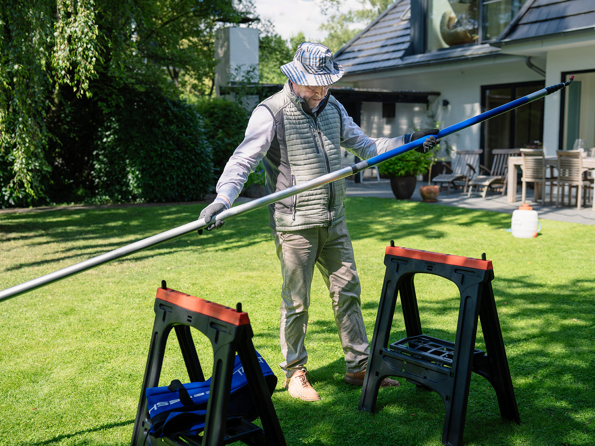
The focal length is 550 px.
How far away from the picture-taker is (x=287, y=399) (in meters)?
3.32

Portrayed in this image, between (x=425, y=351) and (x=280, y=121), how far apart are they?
157 cm

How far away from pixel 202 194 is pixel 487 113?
10400 mm

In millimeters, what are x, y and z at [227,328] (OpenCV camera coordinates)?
(-256, 388, 2031)

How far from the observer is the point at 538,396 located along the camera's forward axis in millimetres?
3249

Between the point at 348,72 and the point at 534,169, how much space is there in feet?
28.2

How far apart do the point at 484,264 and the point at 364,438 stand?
1.10m

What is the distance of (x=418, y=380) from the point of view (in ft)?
9.51

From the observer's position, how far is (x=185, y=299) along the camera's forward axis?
2.24m

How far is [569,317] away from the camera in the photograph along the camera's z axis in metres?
4.53

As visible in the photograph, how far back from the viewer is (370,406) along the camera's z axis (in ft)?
10.2

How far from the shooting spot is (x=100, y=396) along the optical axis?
342 centimetres

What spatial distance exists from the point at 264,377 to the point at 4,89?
656cm

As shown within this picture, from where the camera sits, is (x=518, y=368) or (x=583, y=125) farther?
(x=583, y=125)

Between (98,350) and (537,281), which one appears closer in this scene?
(98,350)

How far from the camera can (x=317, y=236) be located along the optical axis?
10.7ft

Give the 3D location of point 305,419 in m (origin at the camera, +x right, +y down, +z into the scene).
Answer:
(0.05, 1.10, 3.08)

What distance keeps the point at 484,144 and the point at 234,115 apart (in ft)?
22.5

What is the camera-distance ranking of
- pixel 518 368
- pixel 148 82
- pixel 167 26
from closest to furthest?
pixel 518 368, pixel 148 82, pixel 167 26

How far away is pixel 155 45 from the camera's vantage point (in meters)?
12.4

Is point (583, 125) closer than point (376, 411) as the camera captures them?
No

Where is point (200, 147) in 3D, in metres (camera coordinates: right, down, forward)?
(-2.23, -1.74, 12.73)

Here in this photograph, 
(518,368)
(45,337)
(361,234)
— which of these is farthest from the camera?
(361,234)
